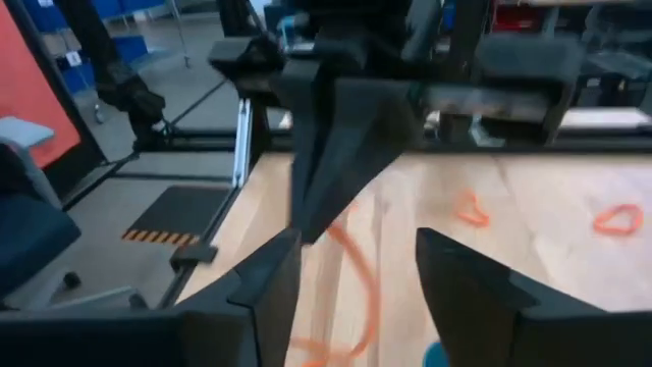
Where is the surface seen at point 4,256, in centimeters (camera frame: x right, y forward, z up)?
(-87.5, 88.9, -19.1)

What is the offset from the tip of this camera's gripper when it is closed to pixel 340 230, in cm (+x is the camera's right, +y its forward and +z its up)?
(0.8, 34.5, -4.3)

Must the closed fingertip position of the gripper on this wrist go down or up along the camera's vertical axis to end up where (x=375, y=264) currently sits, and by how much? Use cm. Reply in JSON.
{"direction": "down", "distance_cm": 7.7}

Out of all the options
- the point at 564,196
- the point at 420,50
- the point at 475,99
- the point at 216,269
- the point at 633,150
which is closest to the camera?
the point at 475,99

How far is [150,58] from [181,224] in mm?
2924

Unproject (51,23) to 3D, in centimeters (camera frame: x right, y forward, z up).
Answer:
(-221.3, 262.8, 129.8)

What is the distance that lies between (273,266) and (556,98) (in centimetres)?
11.5

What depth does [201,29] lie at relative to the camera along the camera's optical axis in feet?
15.427

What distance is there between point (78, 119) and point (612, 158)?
2.701 m

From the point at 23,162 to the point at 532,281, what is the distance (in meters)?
1.445

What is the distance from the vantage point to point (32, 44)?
1.897 meters

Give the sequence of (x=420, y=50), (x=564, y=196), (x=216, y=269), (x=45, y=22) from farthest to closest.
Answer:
(x=45, y=22) → (x=564, y=196) → (x=216, y=269) → (x=420, y=50)

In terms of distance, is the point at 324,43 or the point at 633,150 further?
the point at 633,150

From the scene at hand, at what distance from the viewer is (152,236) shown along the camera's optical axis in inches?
66.88

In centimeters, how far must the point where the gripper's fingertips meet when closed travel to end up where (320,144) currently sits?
6.9

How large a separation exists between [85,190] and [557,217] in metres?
2.442

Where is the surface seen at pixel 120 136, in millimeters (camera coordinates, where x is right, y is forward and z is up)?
(-1694, 2689, 408)

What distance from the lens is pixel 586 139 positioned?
1.892 feet

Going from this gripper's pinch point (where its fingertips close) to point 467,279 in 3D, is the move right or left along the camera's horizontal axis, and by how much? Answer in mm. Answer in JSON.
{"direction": "right", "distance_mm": 20}

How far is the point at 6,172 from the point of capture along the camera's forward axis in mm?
1079

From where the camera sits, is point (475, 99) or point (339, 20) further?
point (339, 20)

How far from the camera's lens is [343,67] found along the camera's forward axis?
165mm

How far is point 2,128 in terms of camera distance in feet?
3.109

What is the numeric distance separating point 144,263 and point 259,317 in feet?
5.720

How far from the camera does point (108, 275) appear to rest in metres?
1.500

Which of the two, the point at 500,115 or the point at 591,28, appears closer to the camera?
the point at 500,115

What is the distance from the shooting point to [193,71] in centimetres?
392.1
